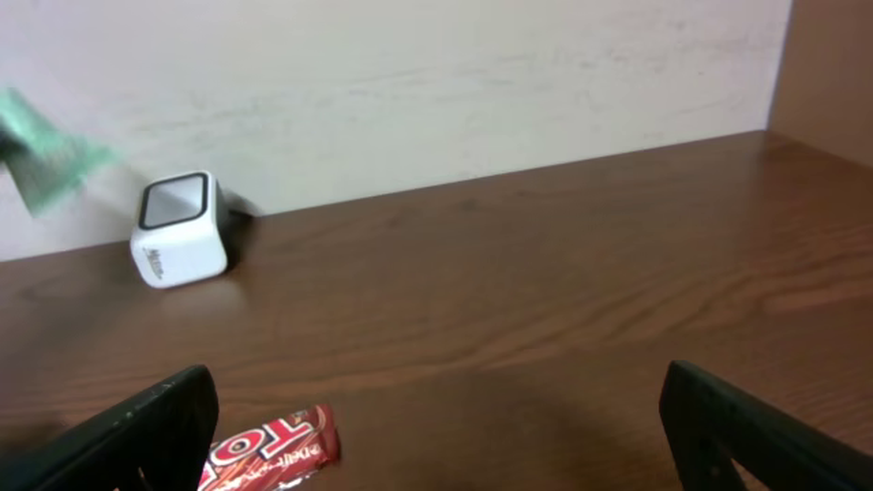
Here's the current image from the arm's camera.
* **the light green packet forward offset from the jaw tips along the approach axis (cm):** 29.4
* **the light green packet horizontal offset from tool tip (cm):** left by 32.7
